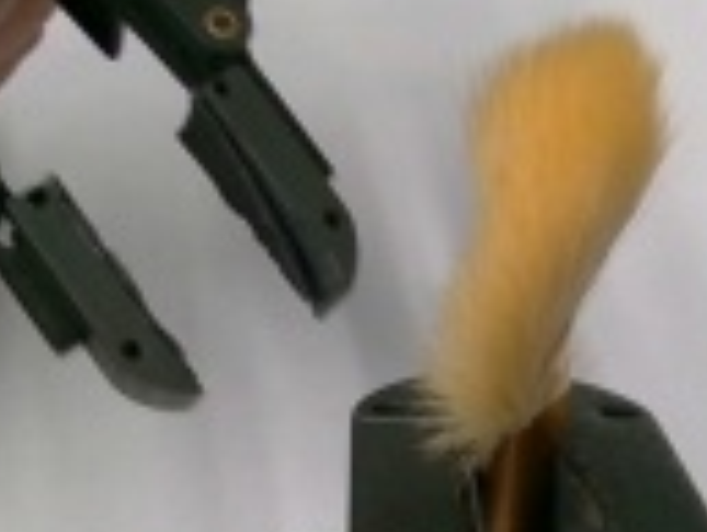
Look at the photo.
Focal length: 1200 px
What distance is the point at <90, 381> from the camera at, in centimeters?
about 31.6 centimeters
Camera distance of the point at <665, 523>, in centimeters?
about 7.9 centimeters
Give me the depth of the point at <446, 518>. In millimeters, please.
about 82 millimeters
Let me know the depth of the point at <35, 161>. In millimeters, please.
about 380 millimeters
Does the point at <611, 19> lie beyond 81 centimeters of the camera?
no
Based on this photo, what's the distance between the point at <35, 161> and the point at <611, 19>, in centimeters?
about 18.1 centimeters
